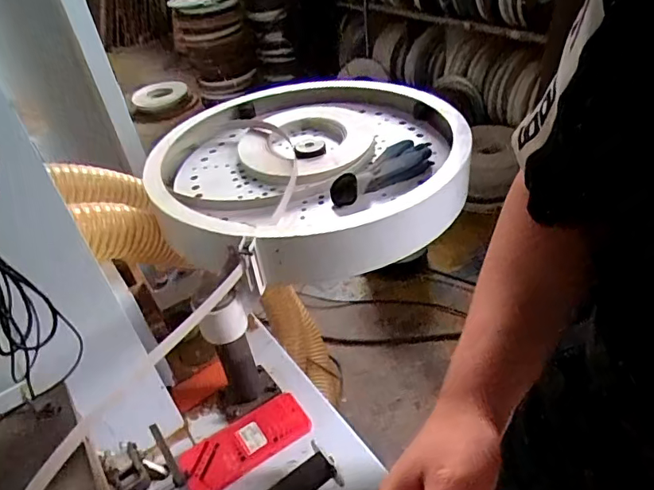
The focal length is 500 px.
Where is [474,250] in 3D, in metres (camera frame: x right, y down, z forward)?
(0.645, 0.023, 2.180)

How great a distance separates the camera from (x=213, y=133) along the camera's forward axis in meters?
1.24

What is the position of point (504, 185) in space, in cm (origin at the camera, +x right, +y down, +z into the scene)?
(82.4, -27.6, 232.1)

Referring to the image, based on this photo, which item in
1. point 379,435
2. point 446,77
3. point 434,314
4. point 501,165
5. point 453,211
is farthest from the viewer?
point 446,77

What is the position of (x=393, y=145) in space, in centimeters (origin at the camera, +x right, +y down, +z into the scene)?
(13.9, -20.8, 104.5)

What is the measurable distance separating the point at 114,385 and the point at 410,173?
0.66m

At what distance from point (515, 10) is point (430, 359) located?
1541 millimetres

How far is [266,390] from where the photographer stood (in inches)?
40.12

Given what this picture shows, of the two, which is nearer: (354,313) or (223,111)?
(223,111)

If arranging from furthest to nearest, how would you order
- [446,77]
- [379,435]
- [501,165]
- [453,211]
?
[446,77]
[501,165]
[379,435]
[453,211]

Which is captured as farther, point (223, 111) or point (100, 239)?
point (223, 111)

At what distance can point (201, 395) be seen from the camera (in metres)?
1.00

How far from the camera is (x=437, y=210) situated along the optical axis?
0.86 metres

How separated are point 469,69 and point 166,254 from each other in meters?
2.04

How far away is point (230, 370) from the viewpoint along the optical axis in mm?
1001

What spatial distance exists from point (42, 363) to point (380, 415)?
113.9cm

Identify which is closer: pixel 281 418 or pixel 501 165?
pixel 281 418

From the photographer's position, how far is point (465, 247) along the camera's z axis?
216.4 centimetres

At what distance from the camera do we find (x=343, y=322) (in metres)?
1.92

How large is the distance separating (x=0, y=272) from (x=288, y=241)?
1.246 ft

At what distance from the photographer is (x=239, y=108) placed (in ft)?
4.22

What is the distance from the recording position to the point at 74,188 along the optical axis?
40.89 inches

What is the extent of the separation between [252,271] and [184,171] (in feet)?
1.38
